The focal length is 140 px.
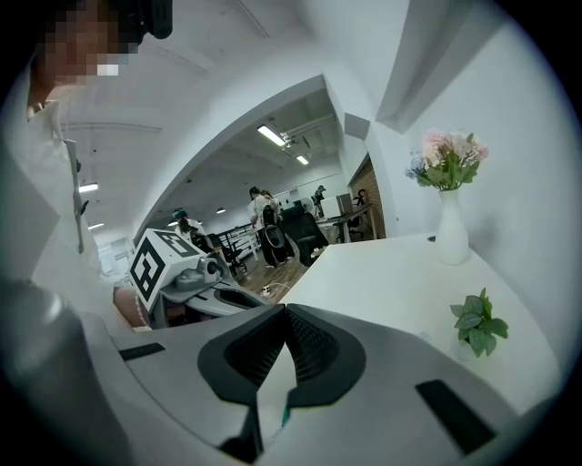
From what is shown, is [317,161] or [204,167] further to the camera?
[317,161]

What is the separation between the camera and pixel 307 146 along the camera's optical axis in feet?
12.614

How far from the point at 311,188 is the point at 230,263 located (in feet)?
10.970

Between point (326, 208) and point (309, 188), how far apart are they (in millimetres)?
2874

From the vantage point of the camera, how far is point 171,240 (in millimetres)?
146

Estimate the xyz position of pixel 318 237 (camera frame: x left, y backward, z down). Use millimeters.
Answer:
(-355, -1557, 8)

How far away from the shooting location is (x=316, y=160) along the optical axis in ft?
13.473

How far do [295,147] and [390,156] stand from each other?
3786 millimetres

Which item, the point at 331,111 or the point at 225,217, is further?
the point at 225,217

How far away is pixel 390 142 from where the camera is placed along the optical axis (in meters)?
0.728

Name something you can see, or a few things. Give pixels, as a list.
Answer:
- sheet [271,387]

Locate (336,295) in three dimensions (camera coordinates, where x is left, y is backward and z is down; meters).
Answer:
(-0.131, -0.347, 0.160)

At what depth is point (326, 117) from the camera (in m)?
2.539

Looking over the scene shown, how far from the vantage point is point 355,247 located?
625 mm

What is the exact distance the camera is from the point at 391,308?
23.2 centimetres

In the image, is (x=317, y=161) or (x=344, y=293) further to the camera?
(x=317, y=161)

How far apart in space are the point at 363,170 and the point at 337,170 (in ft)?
6.072

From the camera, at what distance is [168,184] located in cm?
189.9
